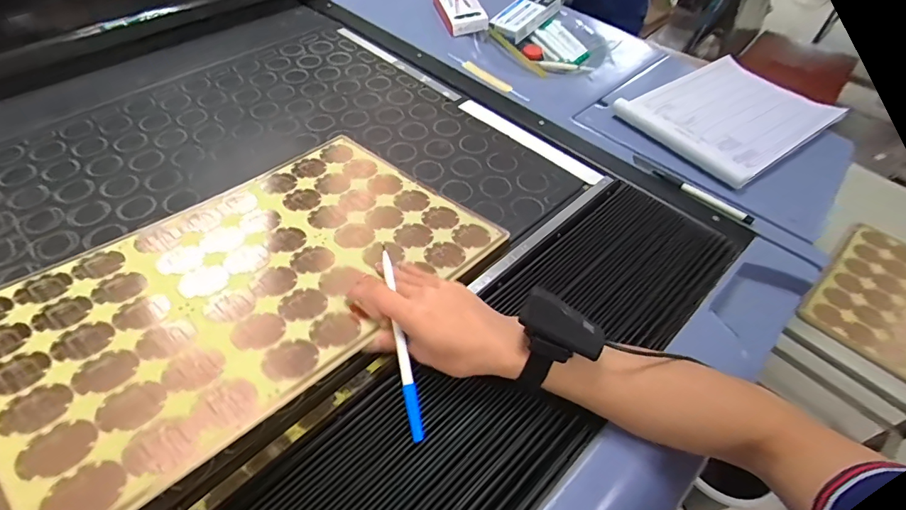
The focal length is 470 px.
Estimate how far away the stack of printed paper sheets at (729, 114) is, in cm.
73.9
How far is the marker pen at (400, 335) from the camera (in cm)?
41.9
